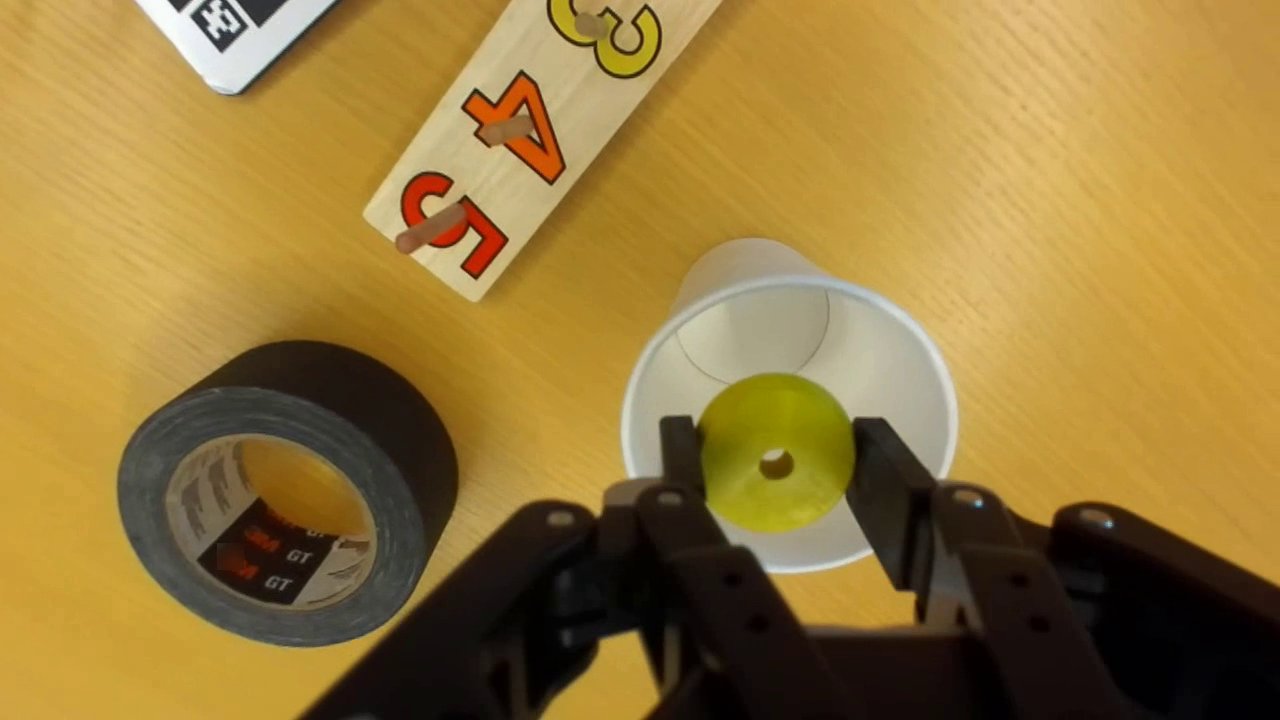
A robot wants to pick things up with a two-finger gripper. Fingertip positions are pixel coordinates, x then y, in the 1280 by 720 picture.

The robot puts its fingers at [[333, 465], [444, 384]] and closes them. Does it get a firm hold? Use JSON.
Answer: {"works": true}

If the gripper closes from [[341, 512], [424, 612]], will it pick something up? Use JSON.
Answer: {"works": true}

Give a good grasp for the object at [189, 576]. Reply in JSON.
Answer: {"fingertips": [[354, 517], [438, 576]]}

